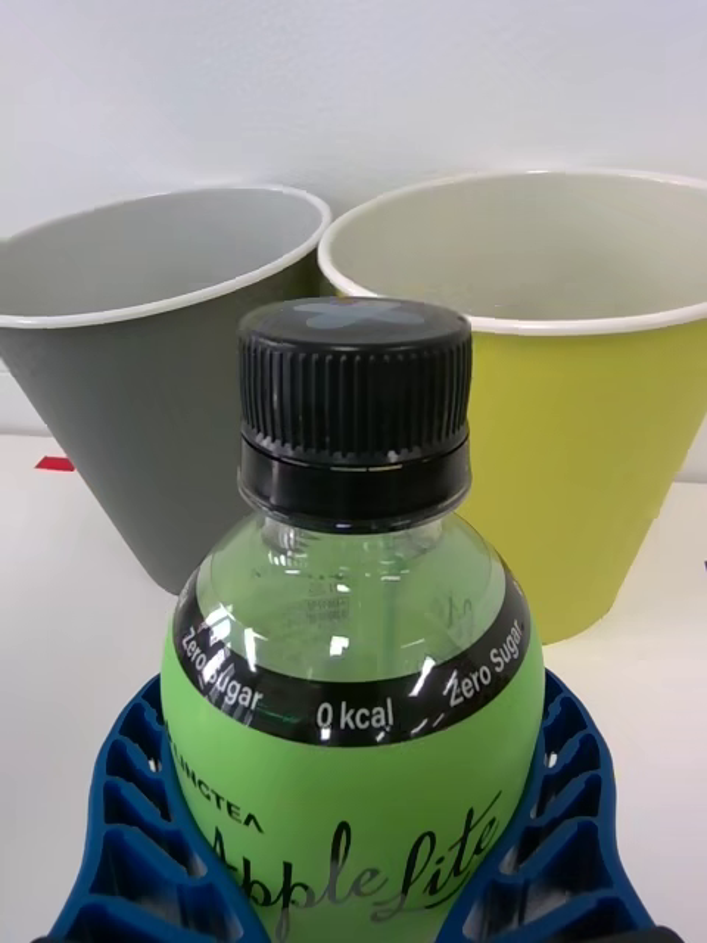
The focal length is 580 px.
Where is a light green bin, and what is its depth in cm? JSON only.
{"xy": [591, 398], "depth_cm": 21.9}
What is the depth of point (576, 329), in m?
0.195
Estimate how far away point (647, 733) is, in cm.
31.1
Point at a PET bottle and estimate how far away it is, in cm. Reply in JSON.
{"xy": [351, 693], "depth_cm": 8.0}
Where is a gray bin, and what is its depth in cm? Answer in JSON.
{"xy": [139, 374], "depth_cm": 27.0}
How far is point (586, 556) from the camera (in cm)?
30.1
